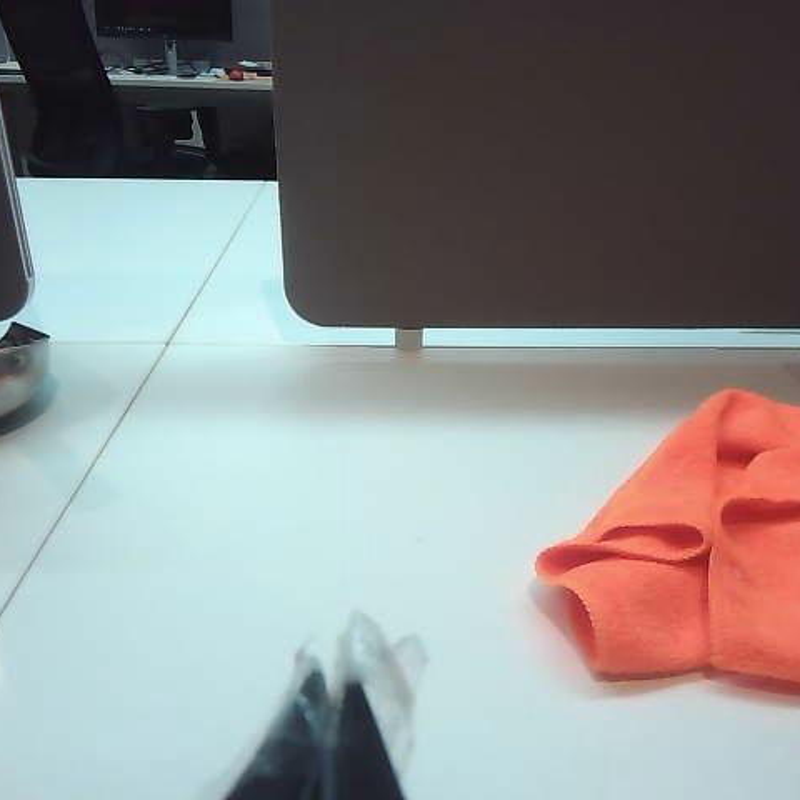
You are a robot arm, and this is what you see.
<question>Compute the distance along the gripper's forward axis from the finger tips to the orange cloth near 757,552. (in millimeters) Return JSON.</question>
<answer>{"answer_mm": 227}</answer>
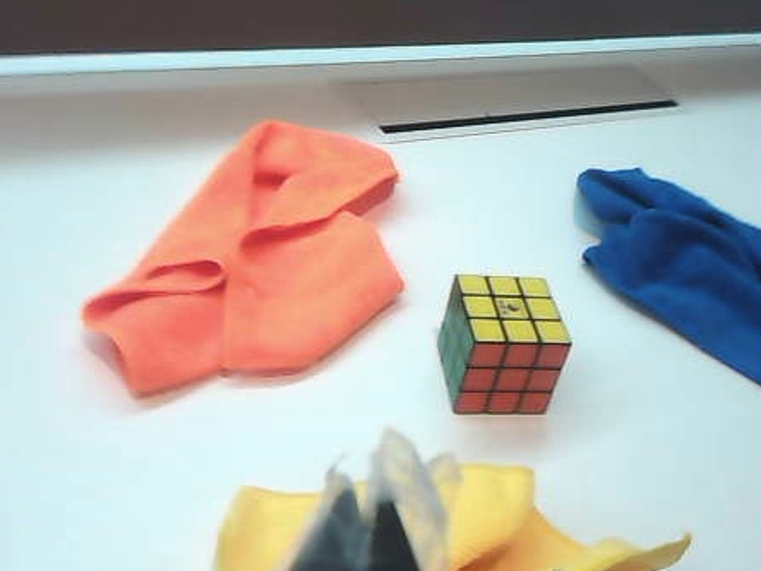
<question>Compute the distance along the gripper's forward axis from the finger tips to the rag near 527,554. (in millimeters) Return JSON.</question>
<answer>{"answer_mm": 184}</answer>
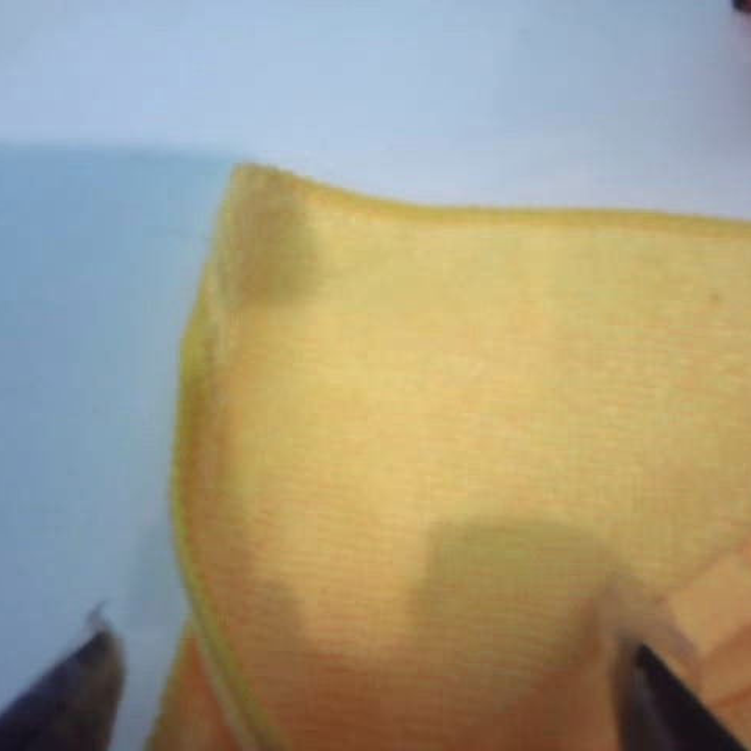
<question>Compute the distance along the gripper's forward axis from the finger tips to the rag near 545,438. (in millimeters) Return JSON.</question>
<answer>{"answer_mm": 44}</answer>
